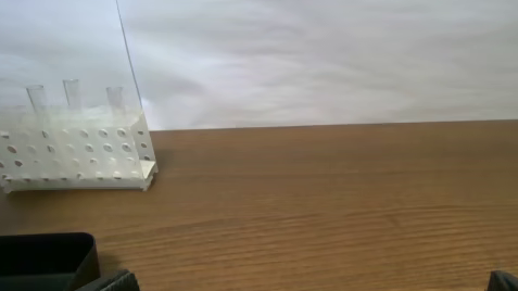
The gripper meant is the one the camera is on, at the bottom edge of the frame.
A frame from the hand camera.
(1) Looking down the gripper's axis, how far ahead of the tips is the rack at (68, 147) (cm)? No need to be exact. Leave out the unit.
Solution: 29
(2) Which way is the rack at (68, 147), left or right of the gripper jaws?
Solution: left
